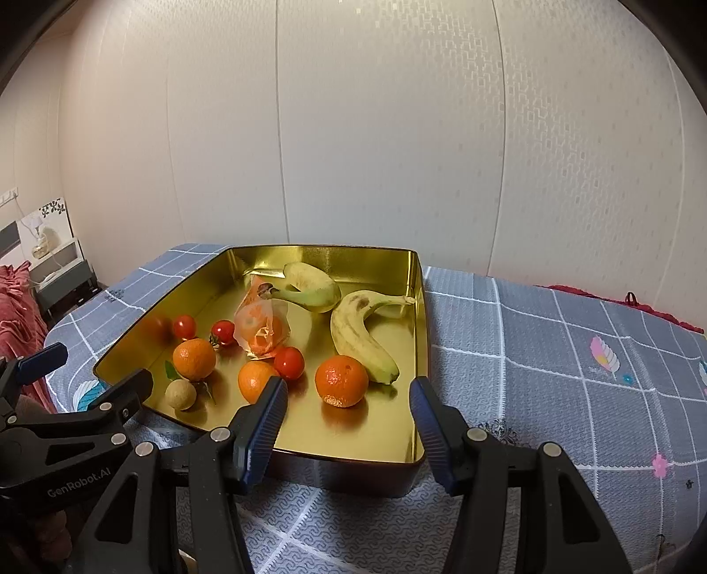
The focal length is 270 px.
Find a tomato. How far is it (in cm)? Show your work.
Location: (288, 359)
Edge pixels: (279, 350), (300, 376)
Span in pixels = sqrt((300 - 279)^2 + (376 - 350)^2) = 33 px
True span ≈ 2.8 cm
Distance = focal length * true span / span in pixels = 270 * 2.8 / 33 = 22.9 cm
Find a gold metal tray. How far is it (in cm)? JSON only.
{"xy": [366, 447], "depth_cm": 17.3}
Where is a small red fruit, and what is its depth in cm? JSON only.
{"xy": [222, 330], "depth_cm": 25.8}
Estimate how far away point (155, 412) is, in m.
0.139
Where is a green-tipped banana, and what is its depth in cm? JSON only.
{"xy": [349, 334], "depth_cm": 23.4}
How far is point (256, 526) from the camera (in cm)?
12.0
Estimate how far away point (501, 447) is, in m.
0.064
